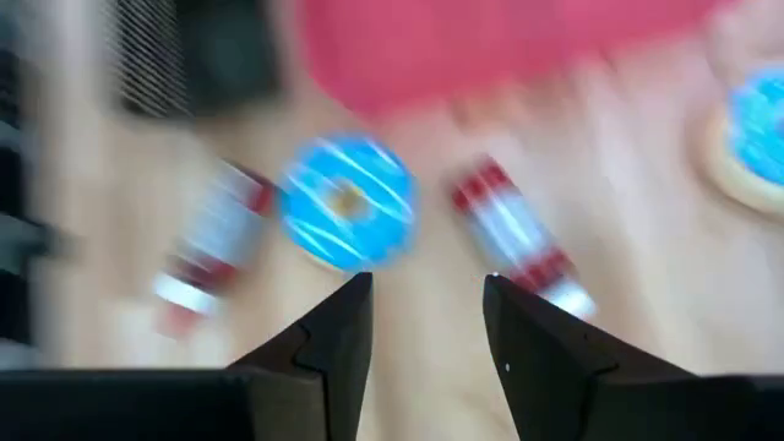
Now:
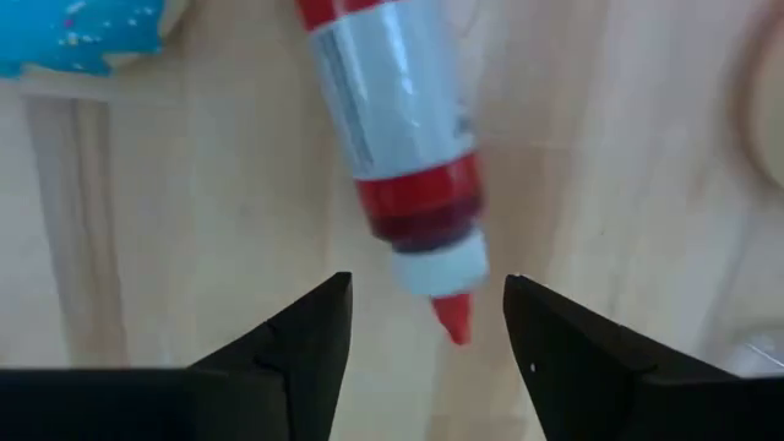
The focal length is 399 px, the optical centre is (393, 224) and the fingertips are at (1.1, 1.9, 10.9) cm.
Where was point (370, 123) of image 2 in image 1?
[502, 244]
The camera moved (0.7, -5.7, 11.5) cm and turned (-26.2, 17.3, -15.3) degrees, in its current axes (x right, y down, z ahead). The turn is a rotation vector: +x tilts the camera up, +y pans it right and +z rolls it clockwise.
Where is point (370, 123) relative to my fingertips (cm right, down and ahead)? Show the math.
Same point in image 1: (502, 244)
Lens distortion: small
Corrected for the turn = (502, 244) rotated by (26.2, -17.3, 15.3) degrees = (398, 69)
Disparity in y = 69 - 123 = -54 px
Pixels from centre = 69 - 224 = -155 px
Depth = (focal length * move down - pixels from centre * move ahead) / disparity = (399 * (-5.7) - (-155) * 11.5) / (-54) = (-2274.3 - (-1782.5)) / (-54) = -491.8 / (-54) = 9.1 cm
Right of the camera = (x - centre x) * depth / focal length = (370 - 393) * 9.1 / 399 = -0.5 cm
Down from the camera = (y - centre y) * depth / focal length = (123 - 224) * 9.1 / 399 = -2.3 cm
Offset = (right, down, depth) - fingertips = (-0.5, -2.3, 9.1) - (1.1, 1.9, 10.9) = (-1.6, -4.2, -1.8) cm
Is that point where the fingertips would close? no
